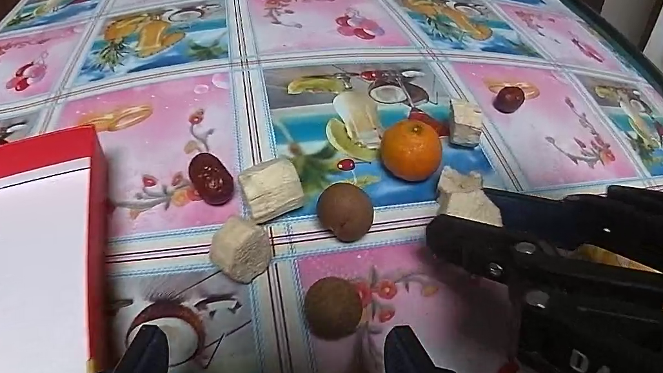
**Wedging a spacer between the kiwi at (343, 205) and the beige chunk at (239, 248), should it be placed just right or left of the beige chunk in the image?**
right

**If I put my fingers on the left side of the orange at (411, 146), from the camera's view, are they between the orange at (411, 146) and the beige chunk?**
yes

